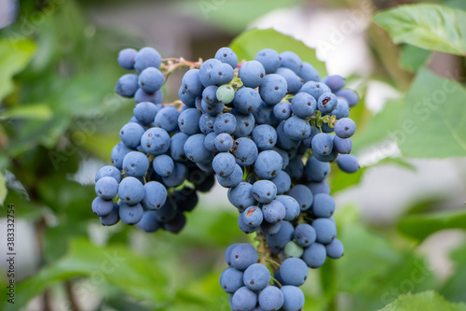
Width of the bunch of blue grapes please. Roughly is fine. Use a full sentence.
The estimated width of the bunch of blue grapes is 6 inches.
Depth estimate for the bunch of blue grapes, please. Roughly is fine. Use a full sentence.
The photo places the bunch of blue grapes at a depth of 13 inches.
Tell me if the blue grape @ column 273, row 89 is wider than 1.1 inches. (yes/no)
no
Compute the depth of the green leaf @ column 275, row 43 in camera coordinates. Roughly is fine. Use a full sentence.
Judging by eye, the green leaf @ column 275, row 43 is 17 inches from the camera.
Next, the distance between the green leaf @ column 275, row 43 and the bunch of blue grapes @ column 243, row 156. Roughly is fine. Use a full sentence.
The green leaf @ column 275, row 43 and the bunch of blue grapes @ column 243, row 156 sit about 5 inches from each other.
